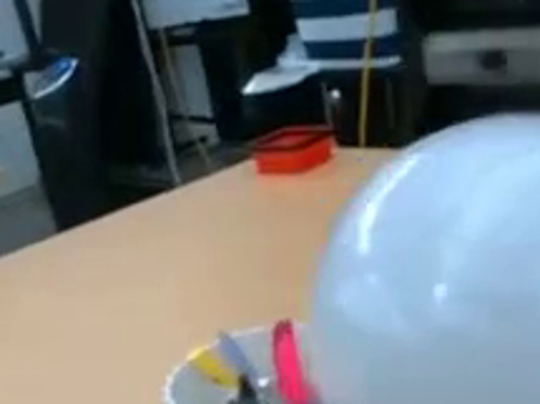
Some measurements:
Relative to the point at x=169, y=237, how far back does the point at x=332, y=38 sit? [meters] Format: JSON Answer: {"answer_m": 1.18}
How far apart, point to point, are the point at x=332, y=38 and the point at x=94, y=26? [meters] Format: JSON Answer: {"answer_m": 1.56}
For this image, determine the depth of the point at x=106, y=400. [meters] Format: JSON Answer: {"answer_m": 0.70}
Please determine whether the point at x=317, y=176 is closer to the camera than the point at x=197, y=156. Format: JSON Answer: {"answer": true}
